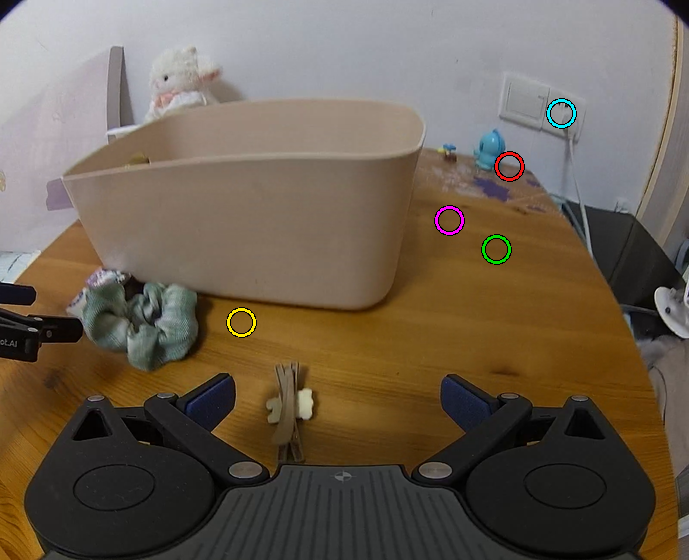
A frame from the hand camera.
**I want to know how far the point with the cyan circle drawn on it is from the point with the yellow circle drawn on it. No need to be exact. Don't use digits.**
six hundred twenty-one millimetres

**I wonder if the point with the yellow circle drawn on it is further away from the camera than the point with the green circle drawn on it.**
no

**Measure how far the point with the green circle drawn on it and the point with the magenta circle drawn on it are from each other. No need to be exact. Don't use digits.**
sixty-five millimetres

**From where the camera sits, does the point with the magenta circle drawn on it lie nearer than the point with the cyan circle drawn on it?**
yes

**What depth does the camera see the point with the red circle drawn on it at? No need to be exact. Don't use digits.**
five hundred one millimetres

